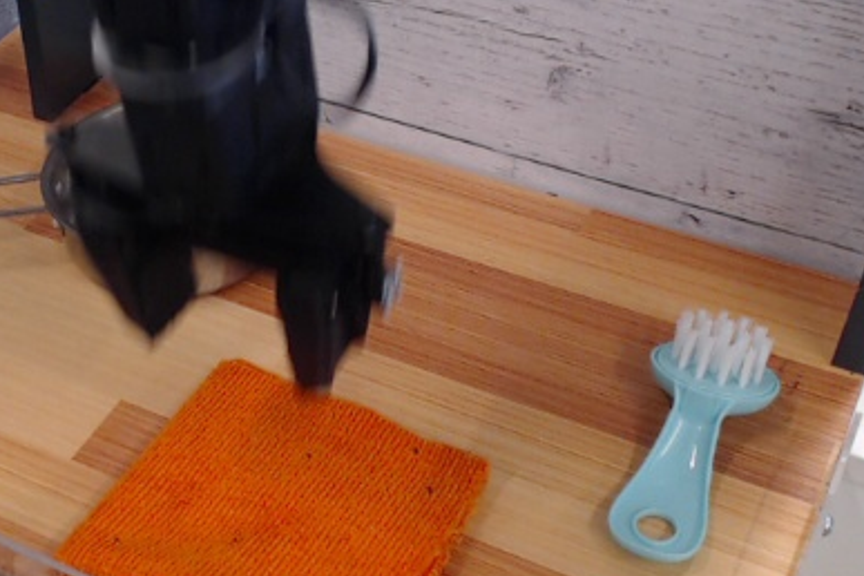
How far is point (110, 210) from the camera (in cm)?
37.2
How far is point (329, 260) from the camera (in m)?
0.342
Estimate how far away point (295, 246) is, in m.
0.356
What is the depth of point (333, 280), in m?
0.343
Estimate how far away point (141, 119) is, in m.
0.330
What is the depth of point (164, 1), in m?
0.297
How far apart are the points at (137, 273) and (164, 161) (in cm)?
5.6
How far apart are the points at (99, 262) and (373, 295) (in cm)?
8.6
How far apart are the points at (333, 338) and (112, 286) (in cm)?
7.4
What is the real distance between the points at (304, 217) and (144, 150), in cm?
4.4
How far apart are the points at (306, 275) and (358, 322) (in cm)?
4.2
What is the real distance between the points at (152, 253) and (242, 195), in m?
0.058
